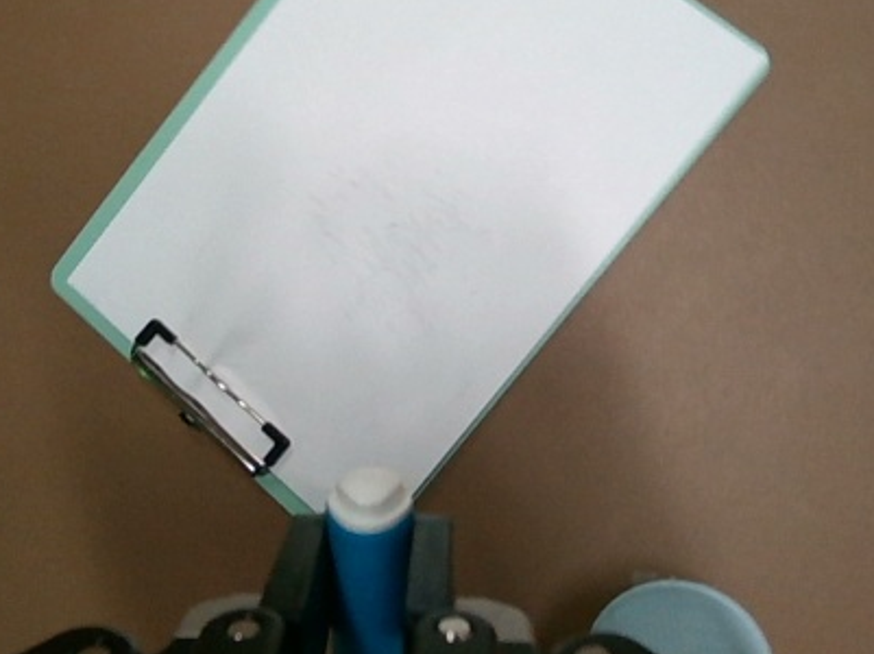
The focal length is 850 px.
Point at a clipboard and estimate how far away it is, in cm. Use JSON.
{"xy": [456, 103], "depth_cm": 40.8}
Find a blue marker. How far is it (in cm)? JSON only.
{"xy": [369, 502], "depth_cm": 15.3}
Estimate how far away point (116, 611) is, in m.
0.425
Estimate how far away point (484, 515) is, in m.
0.394
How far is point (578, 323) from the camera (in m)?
0.392
